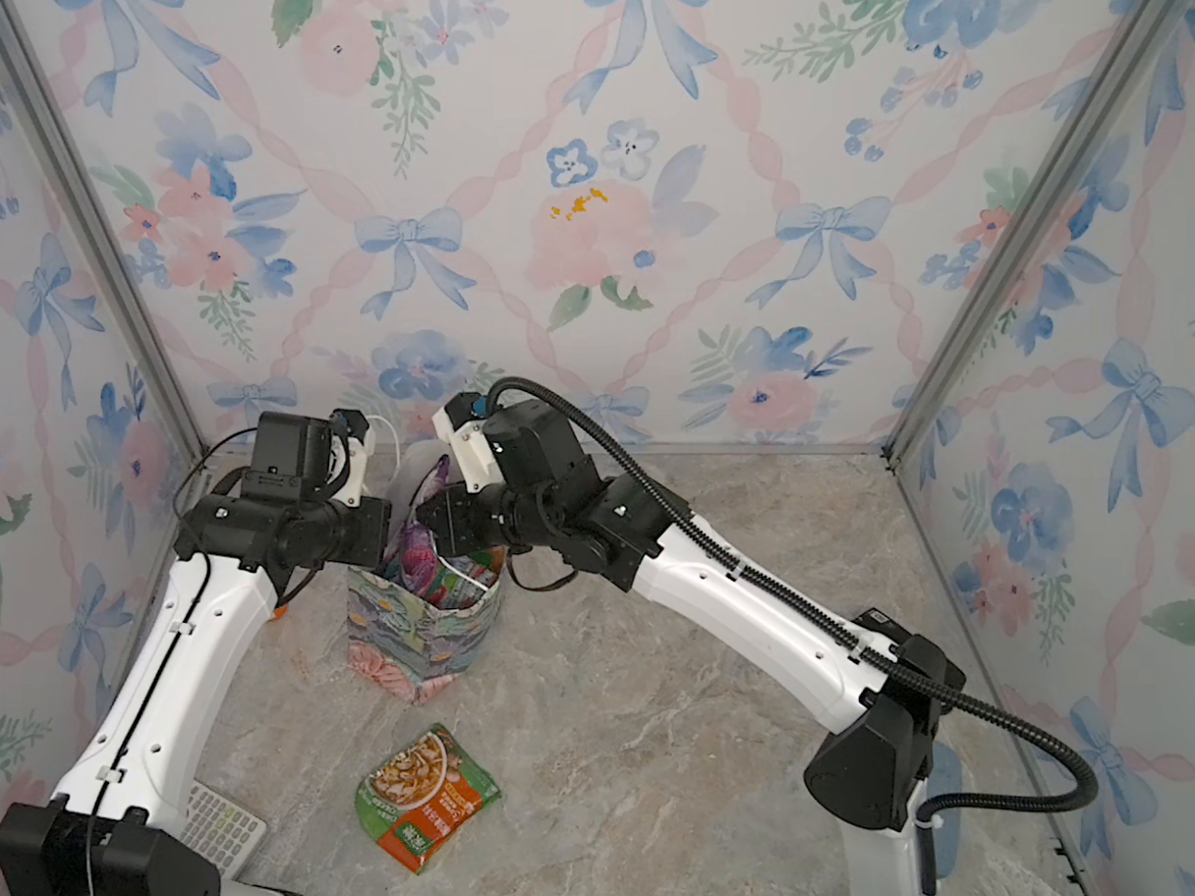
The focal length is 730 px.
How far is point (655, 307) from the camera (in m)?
1.07
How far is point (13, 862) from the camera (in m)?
0.40
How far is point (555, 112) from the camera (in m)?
0.87
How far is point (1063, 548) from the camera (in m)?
0.90
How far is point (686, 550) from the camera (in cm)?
53.8
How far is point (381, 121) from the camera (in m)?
0.87
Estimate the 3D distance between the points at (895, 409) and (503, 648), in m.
0.77
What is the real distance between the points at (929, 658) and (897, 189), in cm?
71.3
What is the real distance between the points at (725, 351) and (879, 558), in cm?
38.7
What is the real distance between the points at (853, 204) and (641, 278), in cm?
28.1
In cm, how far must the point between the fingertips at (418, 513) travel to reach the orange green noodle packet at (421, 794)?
34.4
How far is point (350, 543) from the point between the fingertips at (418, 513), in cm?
9.5
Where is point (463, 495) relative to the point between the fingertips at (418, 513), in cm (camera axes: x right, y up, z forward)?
5.2, 1.5, -9.0
